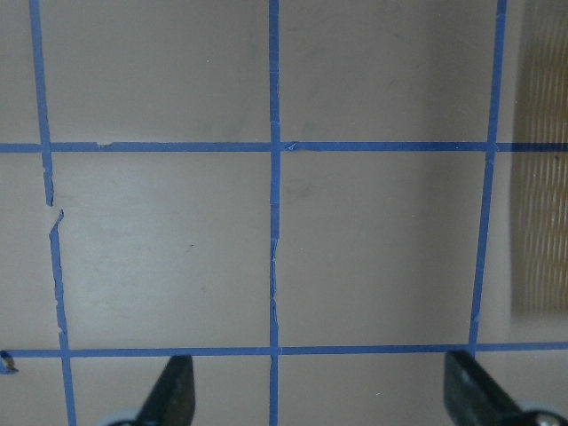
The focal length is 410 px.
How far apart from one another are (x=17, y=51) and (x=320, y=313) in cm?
43.0

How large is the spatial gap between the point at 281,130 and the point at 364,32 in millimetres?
131

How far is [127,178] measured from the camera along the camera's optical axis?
1.472ft

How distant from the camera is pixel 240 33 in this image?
1.390ft

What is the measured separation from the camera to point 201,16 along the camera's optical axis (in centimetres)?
42.0

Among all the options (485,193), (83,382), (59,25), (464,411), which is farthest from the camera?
(83,382)

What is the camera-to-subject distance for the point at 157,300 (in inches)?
18.72

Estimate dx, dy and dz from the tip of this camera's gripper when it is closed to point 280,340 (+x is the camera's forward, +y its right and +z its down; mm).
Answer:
(329, -18, 93)

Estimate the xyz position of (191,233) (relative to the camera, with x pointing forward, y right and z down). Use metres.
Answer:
(0.462, -0.106, 0.023)

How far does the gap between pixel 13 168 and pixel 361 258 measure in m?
0.394

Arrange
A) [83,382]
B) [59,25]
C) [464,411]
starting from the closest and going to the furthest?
[464,411] < [59,25] < [83,382]

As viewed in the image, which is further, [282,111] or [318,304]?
[318,304]

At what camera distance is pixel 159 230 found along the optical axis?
1.510 feet

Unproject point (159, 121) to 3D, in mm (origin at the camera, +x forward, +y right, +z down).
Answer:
(438, -134, -98)

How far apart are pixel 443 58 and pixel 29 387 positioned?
605 mm

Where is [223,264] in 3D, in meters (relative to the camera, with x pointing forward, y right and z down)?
(0.470, -0.071, 0.058)

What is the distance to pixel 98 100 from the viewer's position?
17.02 inches

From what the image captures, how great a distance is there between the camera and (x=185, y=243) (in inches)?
18.26

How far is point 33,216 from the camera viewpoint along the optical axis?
1.487 ft

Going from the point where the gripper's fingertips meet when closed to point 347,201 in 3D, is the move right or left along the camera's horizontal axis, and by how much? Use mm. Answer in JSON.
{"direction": "right", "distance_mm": 57}

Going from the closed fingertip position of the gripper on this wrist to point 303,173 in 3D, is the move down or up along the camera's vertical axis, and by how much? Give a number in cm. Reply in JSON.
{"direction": "up", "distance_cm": 10.1}

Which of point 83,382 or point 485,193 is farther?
point 83,382

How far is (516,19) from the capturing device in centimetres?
42.9

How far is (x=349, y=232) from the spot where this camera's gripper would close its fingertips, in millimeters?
314

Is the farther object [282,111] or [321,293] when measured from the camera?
[321,293]

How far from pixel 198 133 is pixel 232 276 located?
0.164 metres

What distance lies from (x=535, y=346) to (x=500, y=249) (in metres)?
0.135
